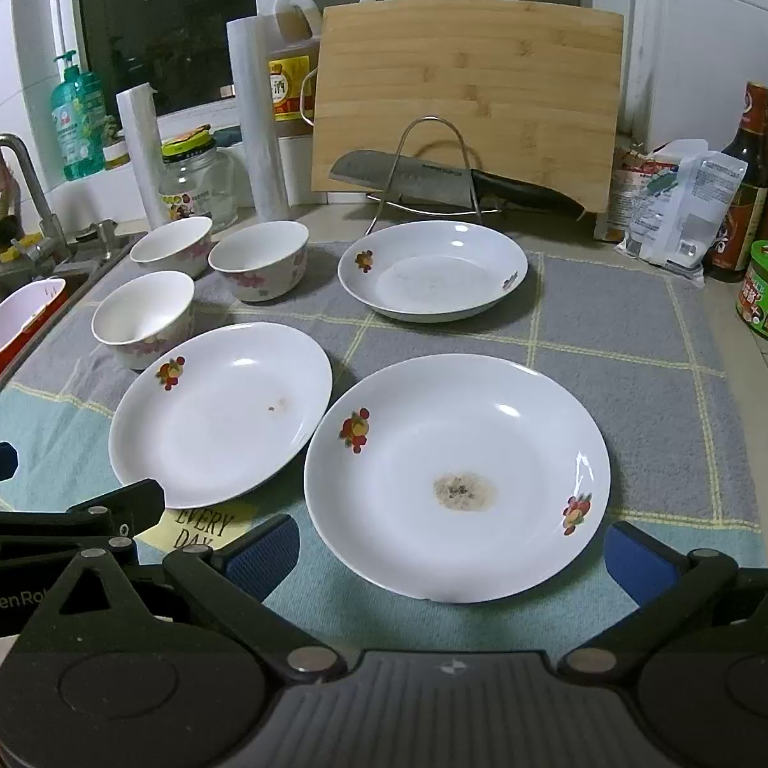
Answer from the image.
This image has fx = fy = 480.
**Question:** Find the true width of the stained plate @ (457, 479).
**Answer:** Approximately 0.176 metres

